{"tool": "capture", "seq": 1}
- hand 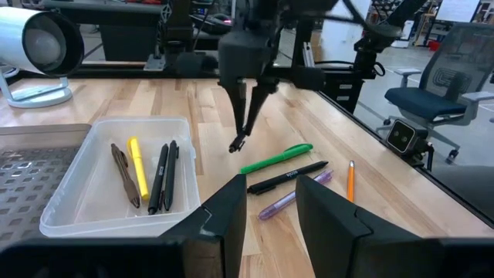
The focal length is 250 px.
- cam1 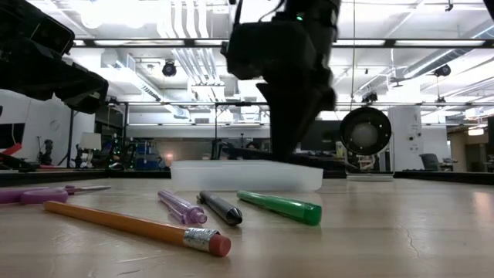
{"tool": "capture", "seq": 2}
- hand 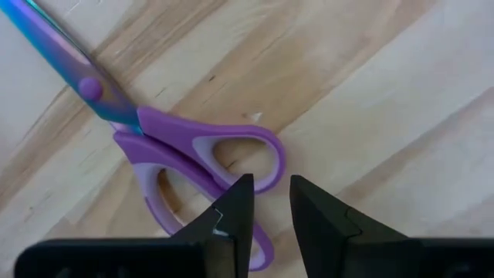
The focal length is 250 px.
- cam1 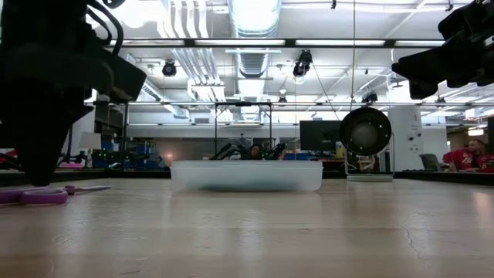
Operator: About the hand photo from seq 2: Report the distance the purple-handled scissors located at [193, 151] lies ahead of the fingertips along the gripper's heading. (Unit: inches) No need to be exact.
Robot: 1 inch
